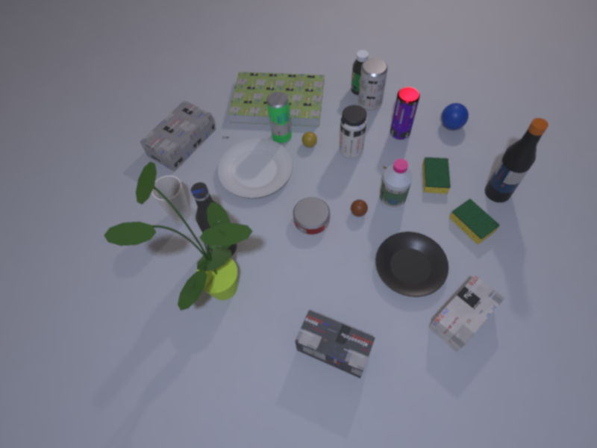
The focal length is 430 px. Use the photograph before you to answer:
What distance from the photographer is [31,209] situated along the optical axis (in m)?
1.060

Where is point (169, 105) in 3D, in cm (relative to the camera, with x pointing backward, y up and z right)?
(-121.8, 33.4, -36.4)

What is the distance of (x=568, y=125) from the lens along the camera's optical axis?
1.113 meters

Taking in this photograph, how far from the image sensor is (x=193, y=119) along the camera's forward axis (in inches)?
43.52

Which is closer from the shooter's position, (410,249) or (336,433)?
(336,433)

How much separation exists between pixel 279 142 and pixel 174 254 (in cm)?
39.2

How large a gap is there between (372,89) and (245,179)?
0.399 meters

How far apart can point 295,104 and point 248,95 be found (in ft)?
0.440

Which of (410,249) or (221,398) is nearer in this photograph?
(221,398)

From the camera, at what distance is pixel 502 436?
0.764 metres

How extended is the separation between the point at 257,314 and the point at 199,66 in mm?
799

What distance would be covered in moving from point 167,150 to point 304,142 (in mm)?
340

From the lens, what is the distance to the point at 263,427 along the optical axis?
79.0 centimetres

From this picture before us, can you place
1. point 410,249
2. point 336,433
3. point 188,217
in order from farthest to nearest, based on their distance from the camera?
point 188,217
point 410,249
point 336,433

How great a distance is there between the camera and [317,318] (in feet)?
2.674

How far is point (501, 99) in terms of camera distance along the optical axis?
1.169 metres

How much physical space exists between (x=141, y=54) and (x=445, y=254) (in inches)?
42.49

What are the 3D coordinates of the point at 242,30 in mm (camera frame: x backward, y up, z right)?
(-1372, 617, -179)

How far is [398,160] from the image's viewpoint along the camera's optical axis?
0.915m

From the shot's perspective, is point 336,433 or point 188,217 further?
point 188,217

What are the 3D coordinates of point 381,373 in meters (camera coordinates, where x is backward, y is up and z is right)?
(-0.827, -0.287, 0.160)

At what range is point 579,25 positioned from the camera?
1.307 metres

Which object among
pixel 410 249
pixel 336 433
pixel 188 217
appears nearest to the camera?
pixel 336 433
